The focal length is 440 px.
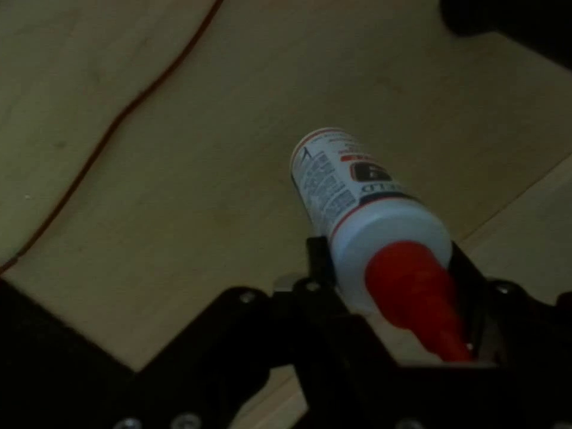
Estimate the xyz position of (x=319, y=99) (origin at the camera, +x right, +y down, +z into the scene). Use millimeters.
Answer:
(20, -67, 253)

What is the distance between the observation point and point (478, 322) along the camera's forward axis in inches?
4.82

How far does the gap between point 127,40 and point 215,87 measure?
0.05 metres

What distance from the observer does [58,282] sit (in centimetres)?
25.5

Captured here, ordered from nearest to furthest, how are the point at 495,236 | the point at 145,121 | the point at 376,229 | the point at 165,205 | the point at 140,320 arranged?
the point at 376,229 < the point at 145,121 < the point at 165,205 < the point at 140,320 < the point at 495,236

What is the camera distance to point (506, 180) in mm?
326

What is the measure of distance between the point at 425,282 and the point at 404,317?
12mm

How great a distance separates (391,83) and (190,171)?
0.429ft

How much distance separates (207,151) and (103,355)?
5.90 inches

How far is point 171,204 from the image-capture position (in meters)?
0.25

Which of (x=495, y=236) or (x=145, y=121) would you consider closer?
(x=145, y=121)

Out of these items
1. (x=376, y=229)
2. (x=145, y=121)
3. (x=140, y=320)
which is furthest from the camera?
(x=140, y=320)

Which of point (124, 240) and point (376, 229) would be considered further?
point (124, 240)

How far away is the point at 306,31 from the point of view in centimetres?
23.4

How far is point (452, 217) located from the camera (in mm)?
326

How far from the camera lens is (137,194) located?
246 millimetres

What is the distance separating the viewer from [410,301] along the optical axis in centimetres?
13.0

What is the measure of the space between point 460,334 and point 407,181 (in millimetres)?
192

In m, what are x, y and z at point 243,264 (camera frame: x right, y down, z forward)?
(-0.028, 0.032, 0.287)

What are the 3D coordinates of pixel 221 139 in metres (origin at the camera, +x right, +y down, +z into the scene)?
(-0.036, -0.042, 0.246)

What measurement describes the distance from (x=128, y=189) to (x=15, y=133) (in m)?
0.06

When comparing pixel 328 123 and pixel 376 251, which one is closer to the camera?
pixel 376 251

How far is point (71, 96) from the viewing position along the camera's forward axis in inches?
8.49
